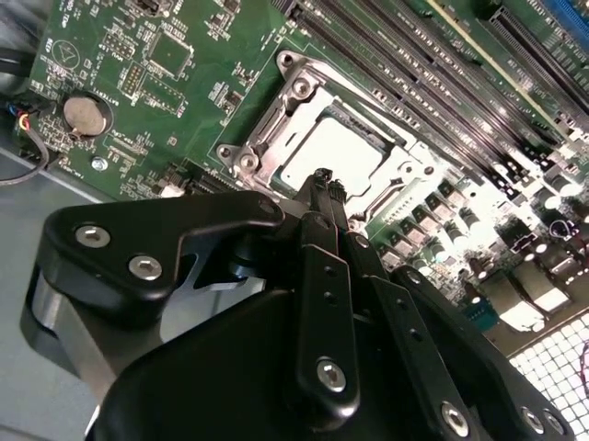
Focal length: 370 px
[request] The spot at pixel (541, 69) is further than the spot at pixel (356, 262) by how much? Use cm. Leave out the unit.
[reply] 4.8
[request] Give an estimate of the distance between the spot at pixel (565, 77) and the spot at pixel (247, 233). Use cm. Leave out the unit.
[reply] 16.2
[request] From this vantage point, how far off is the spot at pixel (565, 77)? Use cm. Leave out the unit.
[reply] 16.2
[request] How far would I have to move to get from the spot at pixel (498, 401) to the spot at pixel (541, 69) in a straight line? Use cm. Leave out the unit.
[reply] 14.8
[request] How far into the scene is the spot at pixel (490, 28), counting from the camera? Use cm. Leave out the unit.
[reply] 15.3
